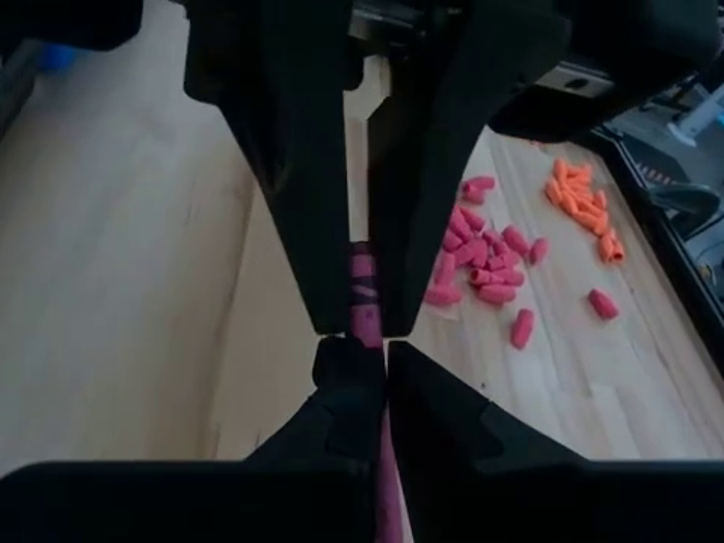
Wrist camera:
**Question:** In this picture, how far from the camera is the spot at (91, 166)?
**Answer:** It's about 247mm away.

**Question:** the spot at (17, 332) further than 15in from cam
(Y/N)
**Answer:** N

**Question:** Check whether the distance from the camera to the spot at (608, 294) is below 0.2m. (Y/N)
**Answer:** N

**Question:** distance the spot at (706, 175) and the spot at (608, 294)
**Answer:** roughly 3760mm

